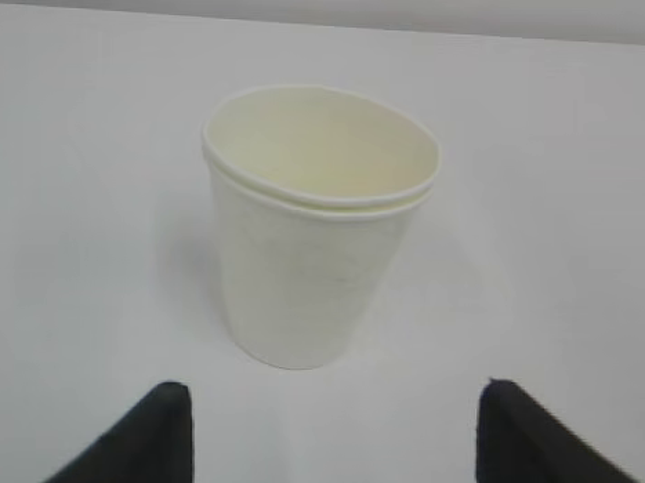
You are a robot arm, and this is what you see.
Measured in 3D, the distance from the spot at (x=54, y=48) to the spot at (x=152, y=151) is 4.5 inches.
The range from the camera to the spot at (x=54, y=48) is 15.7 inches.
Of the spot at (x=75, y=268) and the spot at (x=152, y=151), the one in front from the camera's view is the spot at (x=75, y=268).
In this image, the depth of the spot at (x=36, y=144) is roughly 12.8 inches.
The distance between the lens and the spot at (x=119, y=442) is 3.6 inches.
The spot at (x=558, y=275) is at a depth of 12.4 inches.
